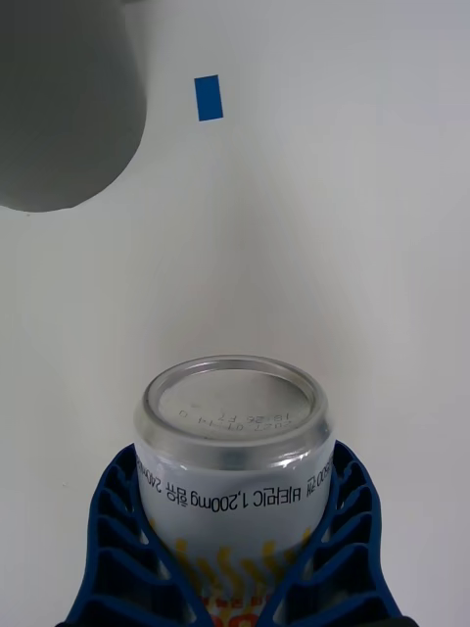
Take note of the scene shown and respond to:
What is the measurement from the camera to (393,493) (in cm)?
24.2

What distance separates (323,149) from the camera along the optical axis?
28.3 centimetres

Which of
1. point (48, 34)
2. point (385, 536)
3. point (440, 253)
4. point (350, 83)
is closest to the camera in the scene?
point (48, 34)

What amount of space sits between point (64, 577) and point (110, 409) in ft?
0.36

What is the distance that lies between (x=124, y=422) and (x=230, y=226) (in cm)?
15.5

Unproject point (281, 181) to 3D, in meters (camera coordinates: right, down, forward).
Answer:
(0.037, -0.098, 0.281)

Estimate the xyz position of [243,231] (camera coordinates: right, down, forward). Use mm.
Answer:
(9, -61, 277)

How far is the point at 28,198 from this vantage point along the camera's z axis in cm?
26.4

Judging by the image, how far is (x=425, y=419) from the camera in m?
0.25

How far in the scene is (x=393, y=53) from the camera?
0.29 m

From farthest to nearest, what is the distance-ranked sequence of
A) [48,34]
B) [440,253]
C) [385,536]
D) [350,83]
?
[350,83], [440,253], [385,536], [48,34]

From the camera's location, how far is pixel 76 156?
9.48 inches

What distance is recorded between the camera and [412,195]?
27.3 cm

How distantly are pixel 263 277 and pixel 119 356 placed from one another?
0.374 feet

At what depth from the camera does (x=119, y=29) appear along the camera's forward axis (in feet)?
0.74

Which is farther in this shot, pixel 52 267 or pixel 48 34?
pixel 52 267

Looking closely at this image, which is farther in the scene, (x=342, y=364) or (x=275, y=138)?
(x=275, y=138)

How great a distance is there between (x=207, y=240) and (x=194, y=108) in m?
0.11

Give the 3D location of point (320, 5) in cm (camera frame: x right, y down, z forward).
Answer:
(7.2, -24.9, 30.4)

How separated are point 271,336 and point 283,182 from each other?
113 mm

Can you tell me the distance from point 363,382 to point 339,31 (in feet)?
0.89

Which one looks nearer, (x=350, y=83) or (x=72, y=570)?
(x=72, y=570)

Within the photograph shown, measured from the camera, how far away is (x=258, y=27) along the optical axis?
0.30 m
